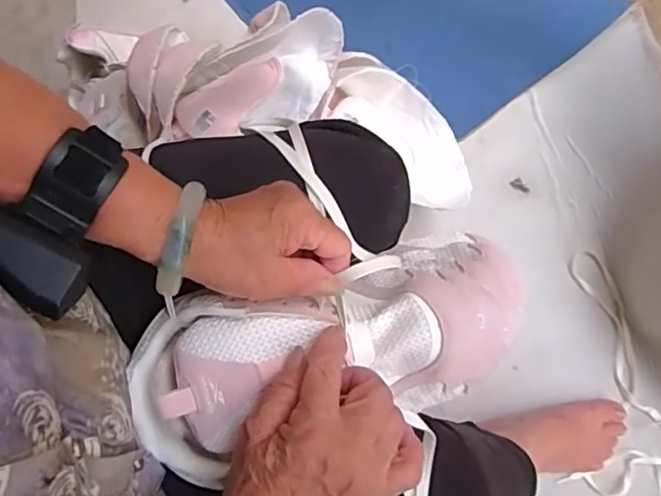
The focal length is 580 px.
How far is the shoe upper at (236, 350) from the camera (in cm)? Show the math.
Edge pixels: (136, 419), (516, 276)
Physical span: about 26.9 cm
Span in the image = sqrt((516 - 136)^2 + (419 - 276)^2) = 406 px
Distance from the camera = focal length * physical span / span in the image = 580 * 26.9 / 406 = 38.4 cm
